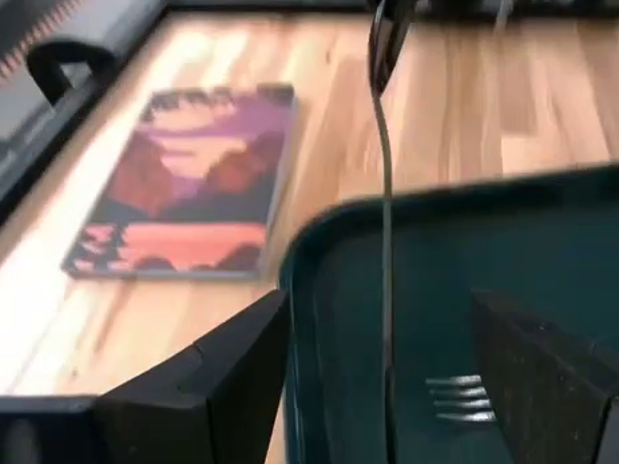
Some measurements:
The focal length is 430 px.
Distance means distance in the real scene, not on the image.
distance from pixel 384,326 to pixel 281,357 is roughly 8 in
The distance between the camera and pixel 221,19 comes out to 22 in.
Looking through the camera, pixel 384,326 is about 11 in away.
Pixel 227,201 sits 14 in from the camera.
